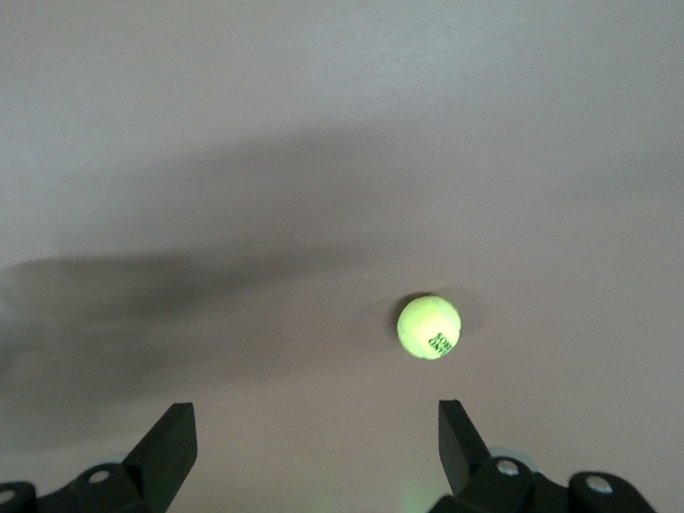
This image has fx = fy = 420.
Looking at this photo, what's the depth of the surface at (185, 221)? Approx. 45.1 centimetres.
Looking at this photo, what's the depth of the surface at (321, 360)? Approx. 51.5 centimetres.
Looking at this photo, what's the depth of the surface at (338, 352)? Approx. 51.0 centimetres.
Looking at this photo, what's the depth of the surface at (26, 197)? Approx. 44.2 centimetres.
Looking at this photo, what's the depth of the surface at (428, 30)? Approx. 38.0 centimetres.
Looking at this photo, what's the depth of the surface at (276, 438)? Approx. 56.3 centimetres.
